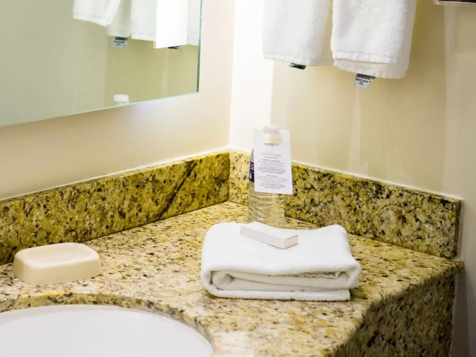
how long is the soap dish @ [56, 264] actually, not in the image
=> 0.5 ft
Which spans more at its longest, the paper card on bottle @ [272, 164] or the plastic water bottle @ [265, 199]?
=> The plastic water bottle
Determine the physical width of the plastic water bottle @ [265, 199].
=> 0.2 ft
In the real world, how wide is the paper card on bottle @ [272, 164]?
=> 0.2 ft
Give an estimate of the distance between the soap dish @ [56, 264] and the plastic water bottle @ [265, 199].
=> 1.6 ft
